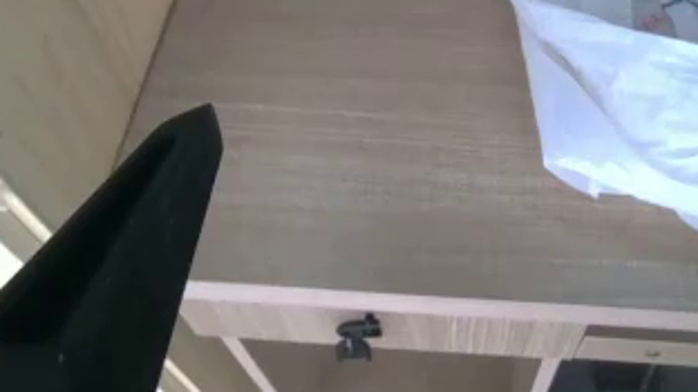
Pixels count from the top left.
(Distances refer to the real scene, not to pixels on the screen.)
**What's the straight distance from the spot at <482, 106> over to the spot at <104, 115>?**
24.6 centimeters

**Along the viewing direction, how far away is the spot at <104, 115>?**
48.8 centimeters

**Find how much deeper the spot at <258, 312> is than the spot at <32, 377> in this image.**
42.9 centimeters

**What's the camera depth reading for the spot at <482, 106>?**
50.8 centimeters

